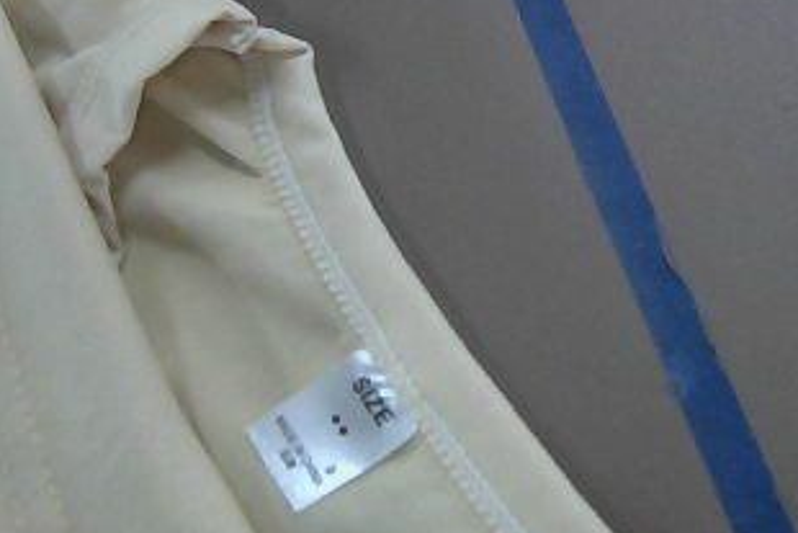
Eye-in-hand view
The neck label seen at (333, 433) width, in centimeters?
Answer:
About 2.7 cm.
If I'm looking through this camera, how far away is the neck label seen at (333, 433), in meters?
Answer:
It's about 0.224 m away.
